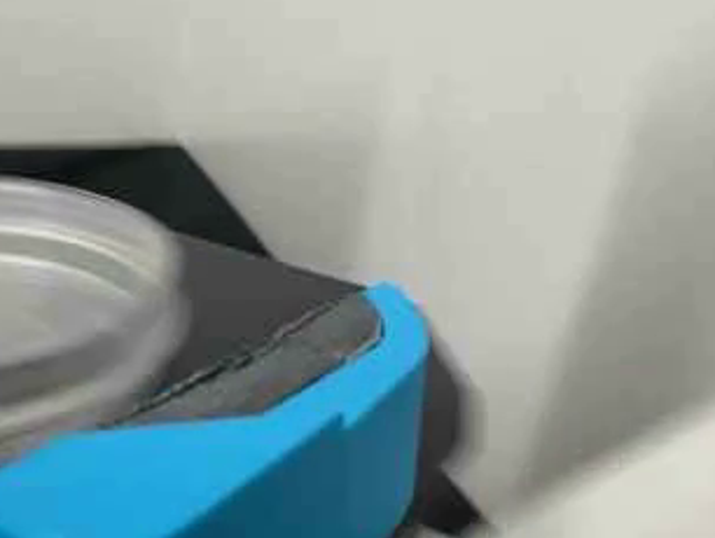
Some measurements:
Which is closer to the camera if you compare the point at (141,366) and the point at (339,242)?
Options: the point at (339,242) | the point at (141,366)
the point at (141,366)

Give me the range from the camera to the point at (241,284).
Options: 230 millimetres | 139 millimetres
230 millimetres

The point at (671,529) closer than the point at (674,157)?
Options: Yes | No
Yes

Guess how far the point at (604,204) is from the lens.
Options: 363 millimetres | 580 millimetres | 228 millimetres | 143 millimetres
363 millimetres

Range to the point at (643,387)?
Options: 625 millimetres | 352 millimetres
352 millimetres

